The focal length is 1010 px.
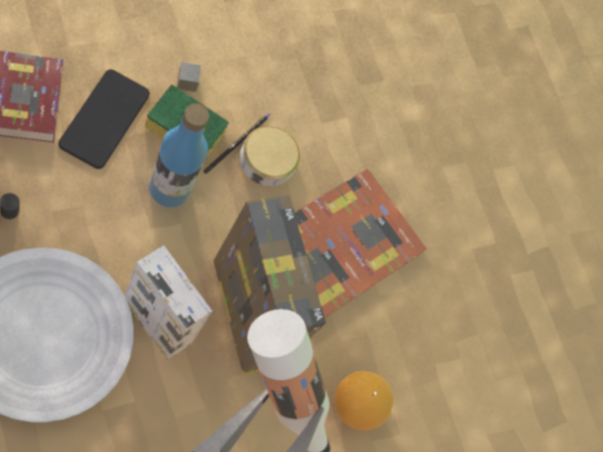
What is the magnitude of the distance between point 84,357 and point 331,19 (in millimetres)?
675

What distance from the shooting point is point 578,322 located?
1538 millimetres

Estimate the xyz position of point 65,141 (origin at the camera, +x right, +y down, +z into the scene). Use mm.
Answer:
(-332, -119, 1416)

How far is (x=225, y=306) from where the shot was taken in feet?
4.581

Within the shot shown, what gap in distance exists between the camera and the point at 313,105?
5.096 ft

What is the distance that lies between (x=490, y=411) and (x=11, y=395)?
66.5cm

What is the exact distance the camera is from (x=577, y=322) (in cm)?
153.8

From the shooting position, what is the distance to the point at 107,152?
1426 millimetres

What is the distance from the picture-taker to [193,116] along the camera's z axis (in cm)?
123.1

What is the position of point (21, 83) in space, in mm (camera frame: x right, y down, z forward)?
(-393, -200, 1409)

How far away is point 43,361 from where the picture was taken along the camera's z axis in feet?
4.274

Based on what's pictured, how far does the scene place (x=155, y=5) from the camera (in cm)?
154.3

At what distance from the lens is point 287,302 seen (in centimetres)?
118.7

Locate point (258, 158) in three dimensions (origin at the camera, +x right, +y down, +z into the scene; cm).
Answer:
(-6.3, -9.8, 145.5)

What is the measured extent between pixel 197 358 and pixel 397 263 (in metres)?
0.329

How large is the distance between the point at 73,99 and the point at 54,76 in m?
0.044
